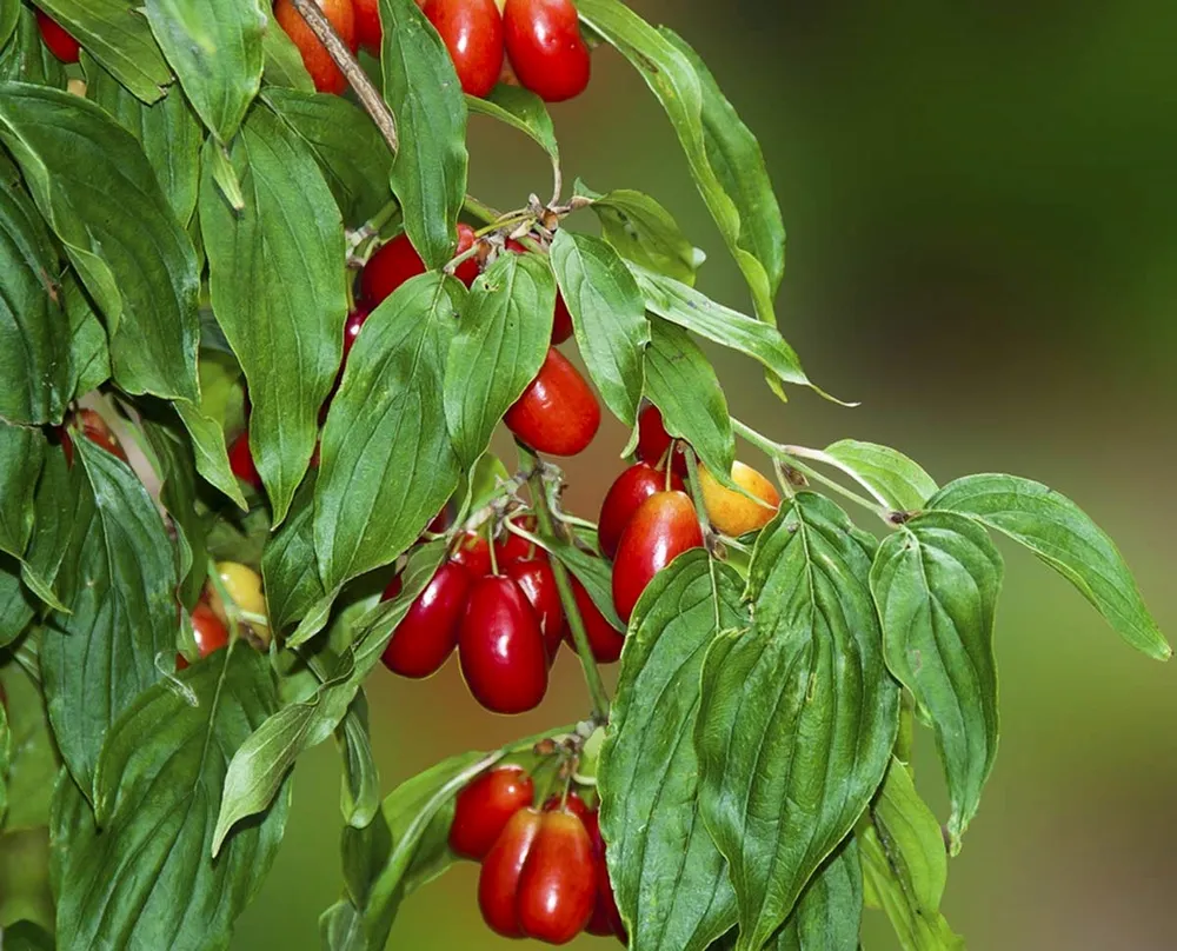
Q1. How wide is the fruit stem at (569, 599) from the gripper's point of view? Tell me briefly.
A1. Maybe 0.2 centimetres.

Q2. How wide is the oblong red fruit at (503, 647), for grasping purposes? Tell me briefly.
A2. 1.3 centimetres, roughly.

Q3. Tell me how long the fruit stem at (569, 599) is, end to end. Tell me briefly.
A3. 4.1 centimetres end to end.

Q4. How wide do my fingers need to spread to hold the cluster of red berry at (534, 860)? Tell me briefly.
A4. Maybe 2.2 centimetres.

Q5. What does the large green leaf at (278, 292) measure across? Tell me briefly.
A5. The large green leaf at (278, 292): about 1.7 centimetres.

